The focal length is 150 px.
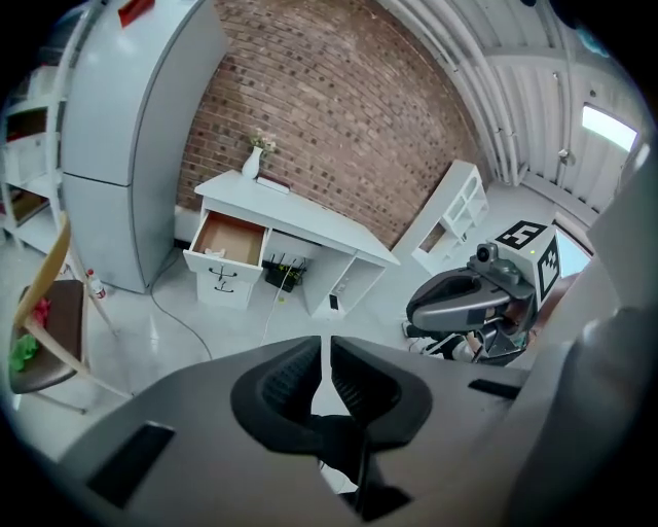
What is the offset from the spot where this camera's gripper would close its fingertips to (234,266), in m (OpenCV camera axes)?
(-0.390, -0.034, 0.470)

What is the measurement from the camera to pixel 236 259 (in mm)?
726

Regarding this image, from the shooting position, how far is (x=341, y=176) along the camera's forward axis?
1.266 m

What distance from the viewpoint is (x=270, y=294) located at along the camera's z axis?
131.3 centimetres

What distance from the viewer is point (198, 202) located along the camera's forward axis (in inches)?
39.33

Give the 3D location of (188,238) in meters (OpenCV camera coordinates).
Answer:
(-1.229, -0.204, 1.091)

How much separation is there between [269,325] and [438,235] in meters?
2.542

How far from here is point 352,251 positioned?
0.989 metres

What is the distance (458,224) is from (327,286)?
2.091m

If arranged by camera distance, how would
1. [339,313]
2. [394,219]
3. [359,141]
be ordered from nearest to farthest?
1. [359,141]
2. [339,313]
3. [394,219]

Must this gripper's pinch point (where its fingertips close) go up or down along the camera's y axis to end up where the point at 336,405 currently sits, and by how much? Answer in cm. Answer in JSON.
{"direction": "down", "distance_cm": 91.4}

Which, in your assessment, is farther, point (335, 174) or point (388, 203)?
point (388, 203)

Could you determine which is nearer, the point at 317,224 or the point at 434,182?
the point at 317,224

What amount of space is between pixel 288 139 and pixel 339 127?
41.7 centimetres

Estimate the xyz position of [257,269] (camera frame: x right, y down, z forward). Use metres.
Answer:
(-0.300, 0.033, 0.624)

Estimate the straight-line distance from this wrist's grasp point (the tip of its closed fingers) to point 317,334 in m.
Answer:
1.261

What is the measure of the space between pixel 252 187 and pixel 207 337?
0.966 metres

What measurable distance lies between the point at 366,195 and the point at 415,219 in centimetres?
78.0

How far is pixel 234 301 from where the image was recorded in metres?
0.986

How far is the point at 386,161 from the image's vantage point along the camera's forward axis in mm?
1276

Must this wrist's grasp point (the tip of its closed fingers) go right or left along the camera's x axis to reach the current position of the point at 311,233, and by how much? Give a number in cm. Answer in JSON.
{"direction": "left", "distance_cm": 9.8}

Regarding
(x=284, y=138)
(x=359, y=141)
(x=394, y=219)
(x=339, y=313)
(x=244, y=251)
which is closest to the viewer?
(x=244, y=251)

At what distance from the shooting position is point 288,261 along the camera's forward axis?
5.084 feet

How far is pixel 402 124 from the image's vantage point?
1.076m

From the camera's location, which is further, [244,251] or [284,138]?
[284,138]

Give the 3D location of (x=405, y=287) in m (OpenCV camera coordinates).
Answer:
(0.883, 0.301, 1.663)

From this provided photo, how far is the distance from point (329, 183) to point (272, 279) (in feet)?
3.341
